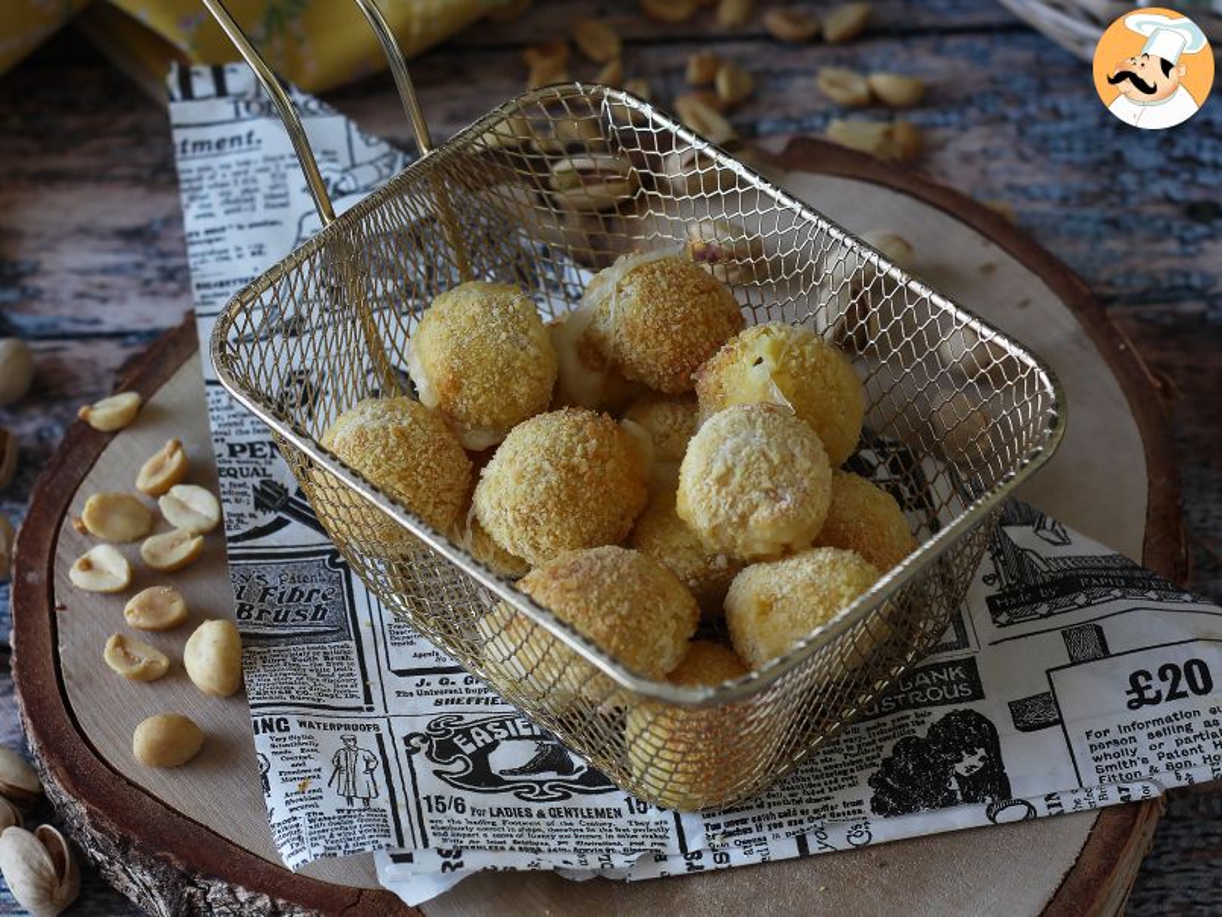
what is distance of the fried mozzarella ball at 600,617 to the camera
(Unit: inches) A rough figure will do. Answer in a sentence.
The fried mozzarella ball at 600,617 appears at a camera distance of 14 inches.
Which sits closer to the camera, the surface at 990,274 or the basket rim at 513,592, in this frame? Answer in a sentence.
Looking at the surface at 990,274 and the basket rim at 513,592, the camera sits closer to the basket rim at 513,592.
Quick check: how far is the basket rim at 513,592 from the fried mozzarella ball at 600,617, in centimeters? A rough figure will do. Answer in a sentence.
The Euclidean distance from the basket rim at 513,592 to the fried mozzarella ball at 600,617 measures 2 centimeters.
